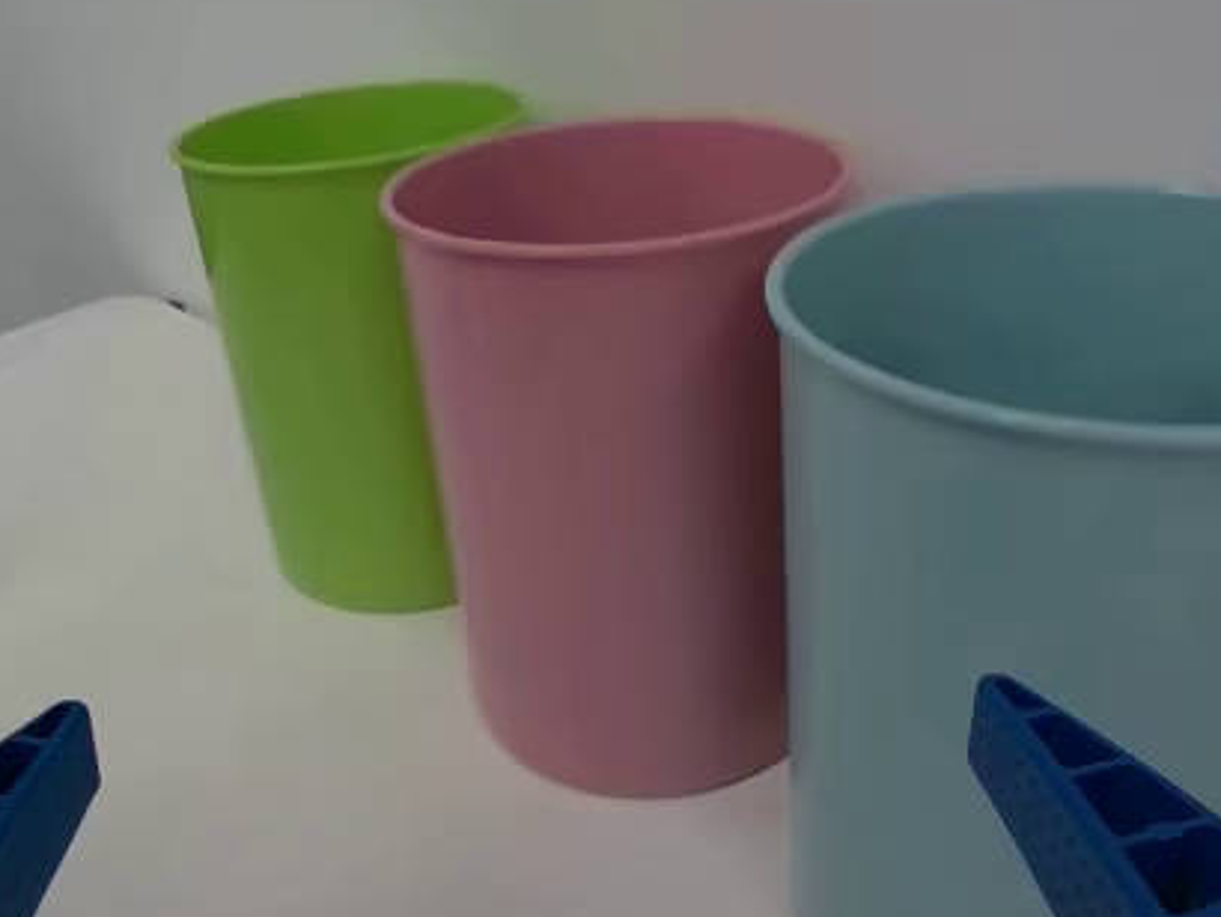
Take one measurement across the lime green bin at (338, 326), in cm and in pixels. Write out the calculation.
True span ~ 25.4 cm
Edge pixels: (282, 577), (355, 88)
Span in pixels = sqrt((355 - 282)**2 + (577 - 88)**2) = 494 px
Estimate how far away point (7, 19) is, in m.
1.038
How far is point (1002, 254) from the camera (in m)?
0.355
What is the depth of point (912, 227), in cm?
34.9
